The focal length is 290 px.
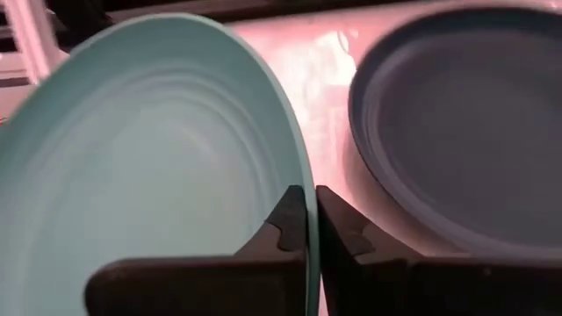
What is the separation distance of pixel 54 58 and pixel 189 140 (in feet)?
0.754

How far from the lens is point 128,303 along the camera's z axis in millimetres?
36

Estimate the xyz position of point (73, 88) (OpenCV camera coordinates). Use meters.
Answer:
(-0.123, -0.042, 0.168)

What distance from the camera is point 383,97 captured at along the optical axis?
20.8cm

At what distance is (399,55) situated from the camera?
8.70 inches

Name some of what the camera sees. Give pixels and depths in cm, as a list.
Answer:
- black plate (465, 132): 18.9 cm

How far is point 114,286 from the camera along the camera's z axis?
35 millimetres

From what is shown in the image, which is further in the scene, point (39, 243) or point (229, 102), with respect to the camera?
point (39, 243)

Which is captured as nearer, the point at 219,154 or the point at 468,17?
the point at 219,154

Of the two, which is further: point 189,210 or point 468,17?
point 468,17

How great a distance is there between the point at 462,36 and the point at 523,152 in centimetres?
9.9

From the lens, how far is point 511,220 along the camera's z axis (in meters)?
0.161

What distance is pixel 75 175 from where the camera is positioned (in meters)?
0.169

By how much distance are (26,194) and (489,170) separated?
0.282 metres

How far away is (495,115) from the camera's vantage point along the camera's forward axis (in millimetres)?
191

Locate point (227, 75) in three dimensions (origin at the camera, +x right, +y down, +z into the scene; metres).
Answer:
(-0.025, -0.040, 0.138)

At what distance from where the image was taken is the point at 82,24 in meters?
0.293

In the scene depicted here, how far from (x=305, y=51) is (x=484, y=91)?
0.142 metres
